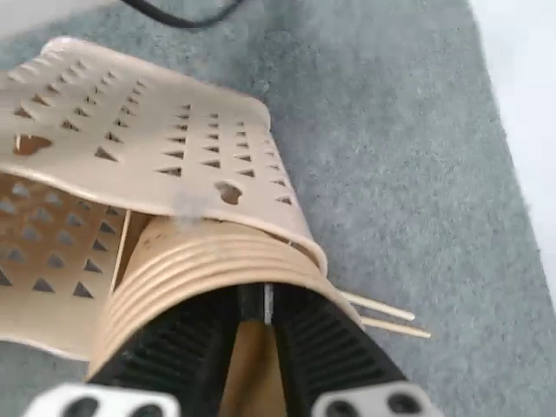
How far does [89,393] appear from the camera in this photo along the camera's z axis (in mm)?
71

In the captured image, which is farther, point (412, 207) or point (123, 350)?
point (412, 207)

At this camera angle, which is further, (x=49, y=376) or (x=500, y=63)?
(x=500, y=63)

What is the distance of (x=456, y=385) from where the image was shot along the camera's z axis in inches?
14.18

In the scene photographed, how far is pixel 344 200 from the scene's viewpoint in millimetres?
351

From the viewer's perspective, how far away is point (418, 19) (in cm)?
40.4

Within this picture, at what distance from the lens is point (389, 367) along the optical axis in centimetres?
8.6

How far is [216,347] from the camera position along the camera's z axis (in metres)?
0.094

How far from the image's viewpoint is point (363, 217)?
35.4 centimetres

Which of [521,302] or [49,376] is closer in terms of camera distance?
[49,376]

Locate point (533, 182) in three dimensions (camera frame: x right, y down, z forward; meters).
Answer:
(0.256, -0.022, 0.391)

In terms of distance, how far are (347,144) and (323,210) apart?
0.067 m

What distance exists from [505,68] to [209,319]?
396 mm

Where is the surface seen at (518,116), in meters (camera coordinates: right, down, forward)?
(0.236, -0.085, 0.383)

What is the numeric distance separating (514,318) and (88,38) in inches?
18.16

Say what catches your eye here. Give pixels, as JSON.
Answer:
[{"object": "paper cups", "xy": [200, 260]}, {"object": "basket", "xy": [175, 131]}]

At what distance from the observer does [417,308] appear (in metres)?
0.358

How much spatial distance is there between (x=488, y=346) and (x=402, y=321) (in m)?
0.100
